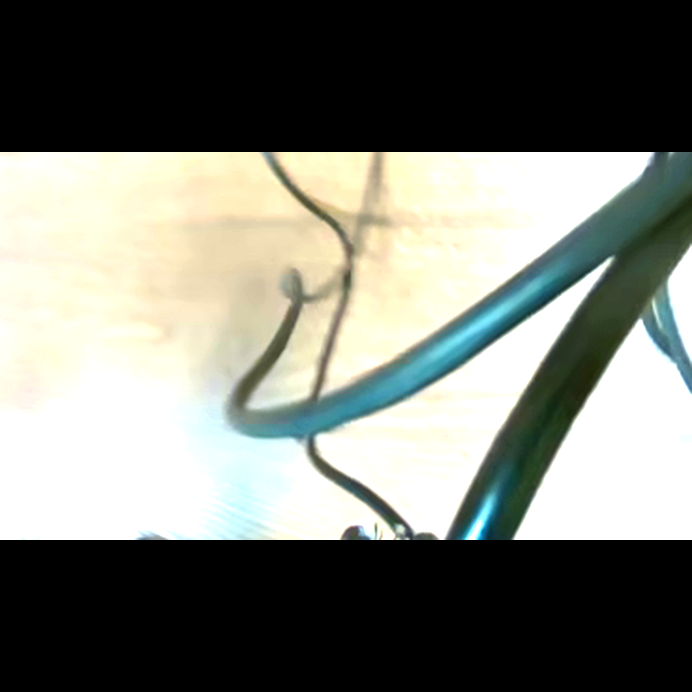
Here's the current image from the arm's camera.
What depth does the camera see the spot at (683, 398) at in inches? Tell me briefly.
I'd say 11.1 inches.

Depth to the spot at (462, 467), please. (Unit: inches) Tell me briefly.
Close to 14.5 inches.

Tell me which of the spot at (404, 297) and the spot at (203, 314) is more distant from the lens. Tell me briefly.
The spot at (203, 314) is the farther one.

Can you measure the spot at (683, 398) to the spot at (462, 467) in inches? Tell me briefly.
5.3 inches

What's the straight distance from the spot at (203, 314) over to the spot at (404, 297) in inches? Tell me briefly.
That's roughly 7.7 inches.

